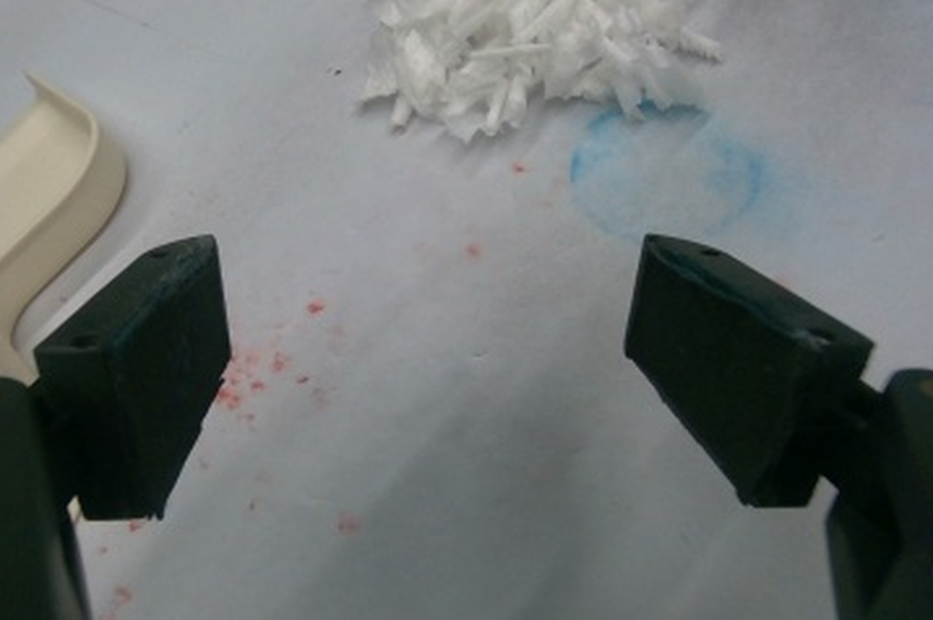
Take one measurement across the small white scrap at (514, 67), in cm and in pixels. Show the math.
Real size ~ 10.0 cm
Endpoints: (368, 67), (684, 67)
Apparent size = 684 - 368 = 316 px
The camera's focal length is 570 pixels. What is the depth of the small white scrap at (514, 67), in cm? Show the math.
Distance = focal length * real size / apparent size = 570 * 10.0 / 316 = 18.0 cm
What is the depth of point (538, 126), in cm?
16.5
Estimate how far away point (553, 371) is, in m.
0.129
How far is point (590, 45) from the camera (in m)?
0.173
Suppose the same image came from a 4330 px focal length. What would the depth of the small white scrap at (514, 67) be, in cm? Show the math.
Distance = focal length * real size / apparent size = 4330 * 10.0 / 316 = 137.0 cm
